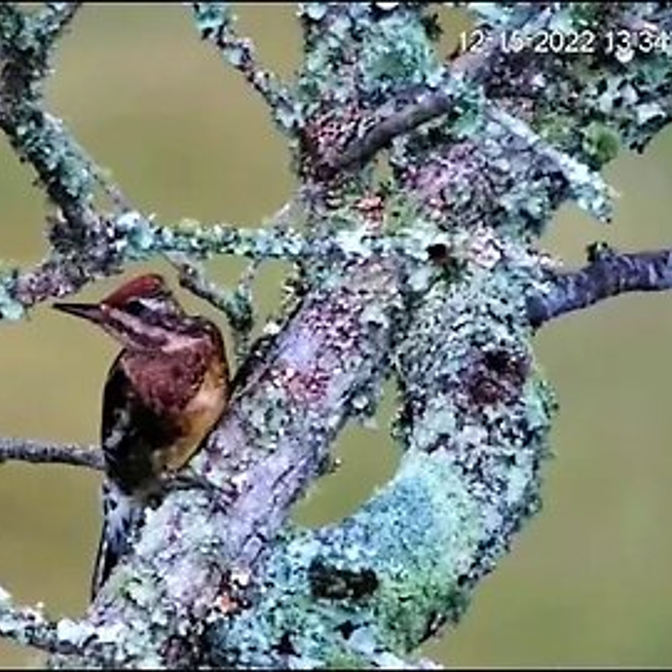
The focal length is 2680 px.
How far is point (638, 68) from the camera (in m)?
1.467
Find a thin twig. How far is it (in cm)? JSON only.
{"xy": [6, 451], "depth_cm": 168.9}
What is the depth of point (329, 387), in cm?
139.0
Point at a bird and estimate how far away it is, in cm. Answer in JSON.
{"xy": [150, 404], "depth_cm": 145.9}
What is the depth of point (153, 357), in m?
1.485
